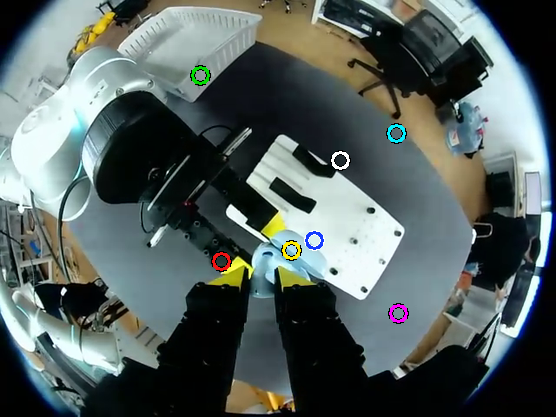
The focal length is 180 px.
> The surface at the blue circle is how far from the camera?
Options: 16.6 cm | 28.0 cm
28.0 cm
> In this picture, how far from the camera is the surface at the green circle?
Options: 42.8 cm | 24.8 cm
24.8 cm
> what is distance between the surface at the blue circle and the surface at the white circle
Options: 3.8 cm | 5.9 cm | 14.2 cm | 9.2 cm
14.2 cm
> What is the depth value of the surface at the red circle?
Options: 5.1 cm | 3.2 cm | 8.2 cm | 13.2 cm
13.2 cm
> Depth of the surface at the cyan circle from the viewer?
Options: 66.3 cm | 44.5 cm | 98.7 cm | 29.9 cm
29.9 cm
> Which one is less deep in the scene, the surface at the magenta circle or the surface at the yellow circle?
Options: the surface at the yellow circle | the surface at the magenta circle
the surface at the yellow circle
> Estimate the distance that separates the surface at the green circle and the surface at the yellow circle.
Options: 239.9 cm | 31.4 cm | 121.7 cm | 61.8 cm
31.4 cm
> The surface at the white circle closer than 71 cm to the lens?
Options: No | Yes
Yes
